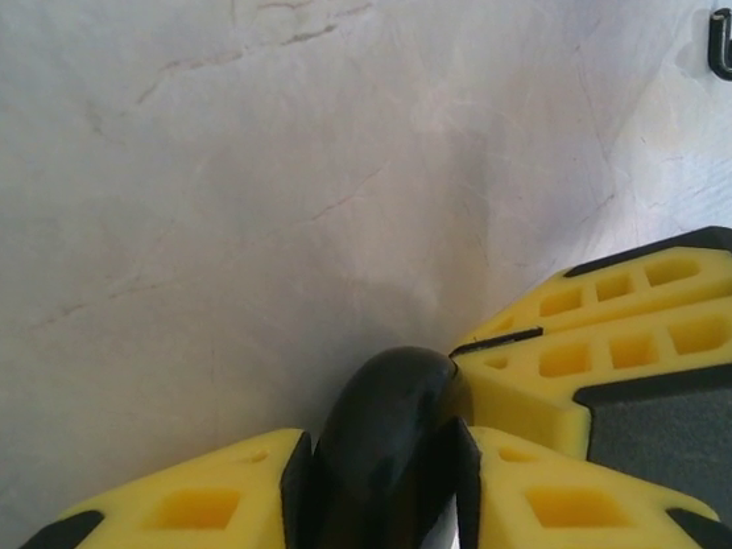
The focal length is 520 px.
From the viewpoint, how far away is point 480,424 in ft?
0.361

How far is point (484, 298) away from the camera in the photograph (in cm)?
13.1

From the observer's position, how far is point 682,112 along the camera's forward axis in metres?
0.186

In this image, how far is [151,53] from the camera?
6.2 centimetres

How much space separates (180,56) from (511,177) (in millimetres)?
82

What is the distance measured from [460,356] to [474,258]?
24 millimetres

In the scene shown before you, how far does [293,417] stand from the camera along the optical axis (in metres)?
0.097

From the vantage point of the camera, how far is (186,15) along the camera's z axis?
0.207 feet

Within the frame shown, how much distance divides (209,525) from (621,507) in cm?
5.2

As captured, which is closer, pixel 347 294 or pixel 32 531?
pixel 32 531

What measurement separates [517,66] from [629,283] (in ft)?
0.177

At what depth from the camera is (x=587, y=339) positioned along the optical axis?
0.101 m

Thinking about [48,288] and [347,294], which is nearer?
[48,288]

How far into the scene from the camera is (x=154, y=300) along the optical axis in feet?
0.236

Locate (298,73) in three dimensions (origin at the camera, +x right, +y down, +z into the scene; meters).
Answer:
(-0.010, -0.030, 0.076)

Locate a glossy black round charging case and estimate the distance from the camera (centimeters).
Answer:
[385,432], 8.0 centimeters

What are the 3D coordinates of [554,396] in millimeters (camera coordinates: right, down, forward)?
(33, 21, 90)

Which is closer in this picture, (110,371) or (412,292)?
(110,371)
